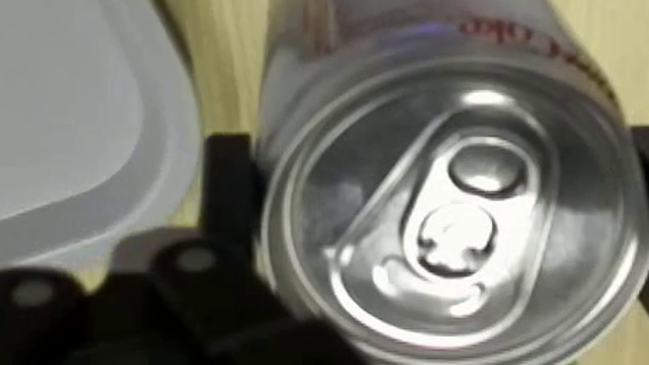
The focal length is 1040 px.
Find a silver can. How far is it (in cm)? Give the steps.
Pixel: (458, 227)
Edge pixels: (260, 143), (627, 133)
Size in pixels = √((627 - 260)² + (143 - 133)²) = 367 px
Actual size ≈ 5.1 cm
Depth = focal length × actual size / size in pixels = 1040 × 5.1 / 367 = 14.5 cm
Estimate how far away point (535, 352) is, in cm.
15.3
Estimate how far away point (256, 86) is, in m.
0.333
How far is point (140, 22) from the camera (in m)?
0.305
